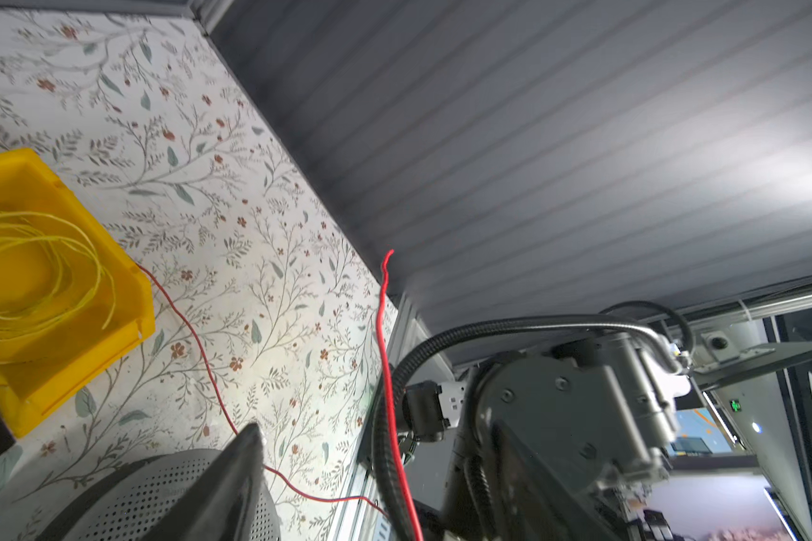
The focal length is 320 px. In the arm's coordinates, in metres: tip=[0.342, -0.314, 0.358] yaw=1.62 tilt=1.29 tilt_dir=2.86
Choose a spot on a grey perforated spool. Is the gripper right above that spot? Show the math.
Grey perforated spool: pixel (122, 516)
Going straight down, the gripper lands at: (61, 502)
Offset right in the image ~ 0.030 m
Offset up in the image ~ -0.009 m
Image right, in the arm's axes = (cos(yaw), sin(yaw)) = (cos(1.62), sin(1.62)) = (-0.049, 0.999)
Image up, in the arm's axes = (-sin(yaw), cos(yaw)) = (-0.999, -0.049)
Move = offset right * image right + offset up * image up = 0.030 * (-0.049, 0.999) + (-0.009) * (-0.999, -0.049) = (0.008, 0.030) m
New position = tip + move = (0.342, -0.314) + (0.008, 0.030) = (0.350, -0.284) m
Distance to move = sqrt(0.008**2 + 0.030**2) = 0.031 m
Lined up (within 0.02 m)? 0.031 >= 0.02, so no
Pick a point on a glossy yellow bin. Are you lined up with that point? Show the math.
Glossy yellow bin: pixel (30, 371)
Going straight down, the gripper lands at: (61, 502)
Offset right in the image ~ -0.064 m
Offset up in the image ~ 0.082 m
Image right, in the arm's axes = (cos(yaw), sin(yaw)) = (cos(1.62), sin(1.62)) = (-0.049, 0.999)
Image up, in the arm's axes = (-sin(yaw), cos(yaw)) = (-0.999, -0.049)
Move = offset right * image right + offset up * image up = -0.064 * (-0.049, 0.999) + 0.082 * (-0.999, -0.049) = (-0.079, -0.068) m
New position = tip + move = (0.342, -0.314) + (-0.079, -0.068) = (0.263, -0.382) m
Distance to move = sqrt((-0.079)**2 + (-0.068)**2) = 0.104 m
Lined up (within 0.02 m)? 0.104 >= 0.02, so no
